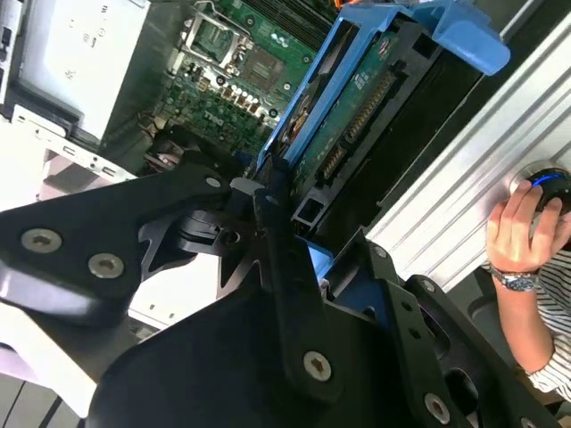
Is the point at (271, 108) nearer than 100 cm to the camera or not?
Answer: yes
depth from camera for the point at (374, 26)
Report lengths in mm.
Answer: I'd estimate 122 mm.
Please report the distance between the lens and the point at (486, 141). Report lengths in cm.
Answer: About 46.9 cm from the camera.
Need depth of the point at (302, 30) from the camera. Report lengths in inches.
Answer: Approximately 15.3 in.
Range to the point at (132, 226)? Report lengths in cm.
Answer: I'd say 7.9 cm.
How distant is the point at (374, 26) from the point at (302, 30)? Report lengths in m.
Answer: Somewhere around 0.299 m.
